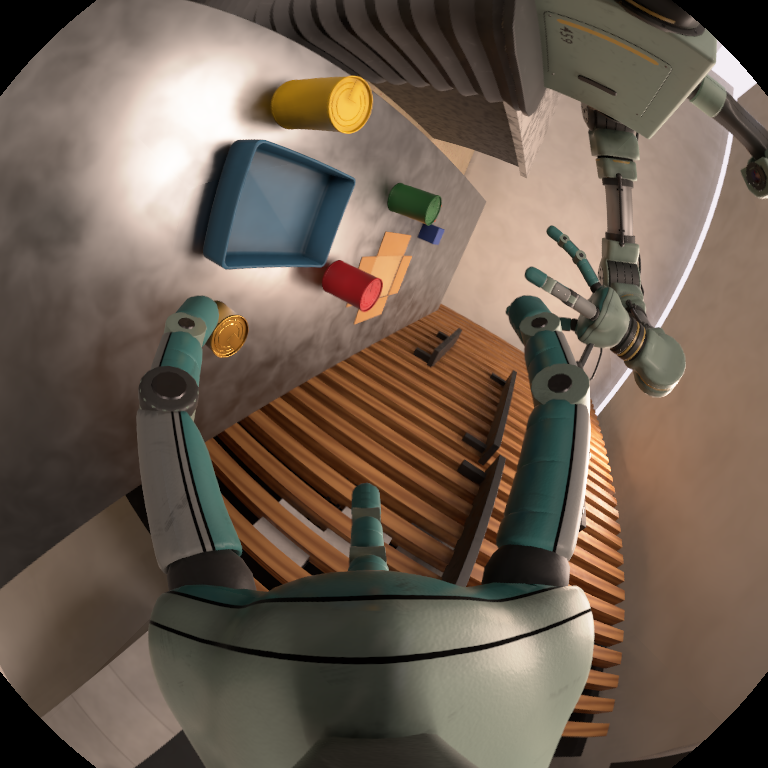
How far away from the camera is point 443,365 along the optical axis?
216.3 centimetres

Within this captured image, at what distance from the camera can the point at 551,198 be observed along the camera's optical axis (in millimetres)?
2562

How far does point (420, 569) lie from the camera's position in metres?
0.891

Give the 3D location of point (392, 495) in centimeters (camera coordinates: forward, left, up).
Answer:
(112.2, -3.5, -45.6)

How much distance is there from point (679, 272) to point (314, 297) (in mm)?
4227

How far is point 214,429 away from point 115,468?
0.197 metres

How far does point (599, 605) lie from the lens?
2.785 feet

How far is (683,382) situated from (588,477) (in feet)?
4.393

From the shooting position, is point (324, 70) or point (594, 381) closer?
point (324, 70)

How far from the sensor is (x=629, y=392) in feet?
8.211

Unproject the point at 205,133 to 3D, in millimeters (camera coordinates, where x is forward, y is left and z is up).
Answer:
(164, 172, 241)

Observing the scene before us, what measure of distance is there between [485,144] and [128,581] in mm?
3471

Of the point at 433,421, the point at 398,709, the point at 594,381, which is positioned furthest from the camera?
the point at 594,381

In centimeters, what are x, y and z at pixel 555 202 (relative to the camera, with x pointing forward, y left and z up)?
(256.0, -205.8, 217.8)

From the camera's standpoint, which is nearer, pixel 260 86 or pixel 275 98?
pixel 260 86

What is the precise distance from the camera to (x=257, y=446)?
42.42 inches

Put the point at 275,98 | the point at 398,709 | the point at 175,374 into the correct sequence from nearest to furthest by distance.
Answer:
the point at 398,709 → the point at 175,374 → the point at 275,98

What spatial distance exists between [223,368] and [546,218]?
3.756 m

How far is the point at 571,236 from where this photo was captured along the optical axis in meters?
2.644

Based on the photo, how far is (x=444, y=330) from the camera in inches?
108.62

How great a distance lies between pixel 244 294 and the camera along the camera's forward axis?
354 millimetres

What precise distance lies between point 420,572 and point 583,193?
13.038ft
